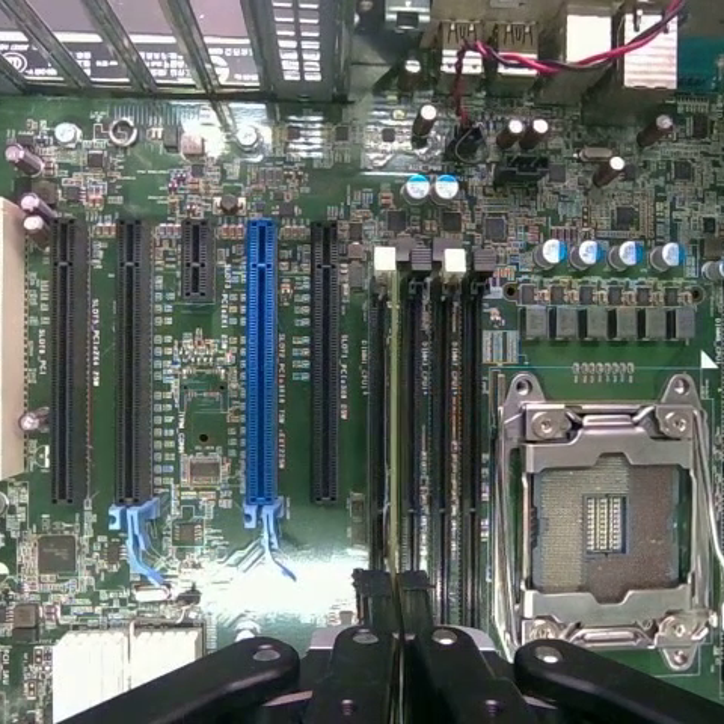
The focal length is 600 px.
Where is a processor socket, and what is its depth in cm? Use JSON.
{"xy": [607, 521], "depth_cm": 20.2}
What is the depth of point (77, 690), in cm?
18.5
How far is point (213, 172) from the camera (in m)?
0.197
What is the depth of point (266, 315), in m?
0.191
